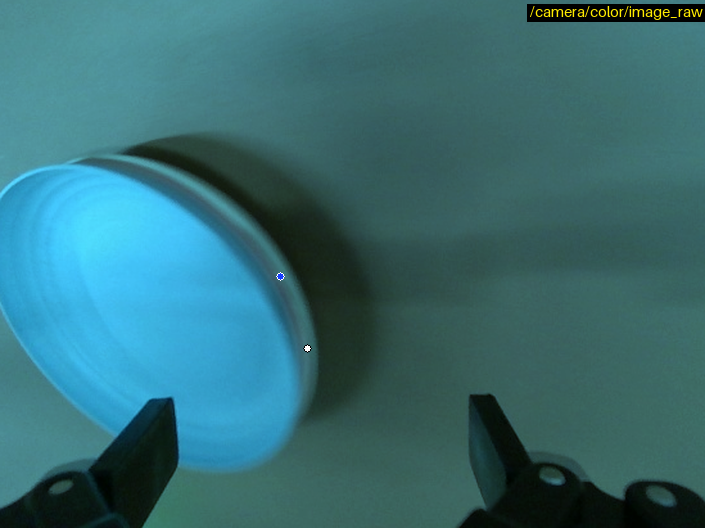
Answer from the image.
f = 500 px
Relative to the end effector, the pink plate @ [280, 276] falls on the left.
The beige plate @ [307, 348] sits 0.083 m from the gripper's fingertips.
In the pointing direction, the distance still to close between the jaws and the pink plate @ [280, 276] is 0.073 m.
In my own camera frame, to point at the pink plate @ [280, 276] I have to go up.
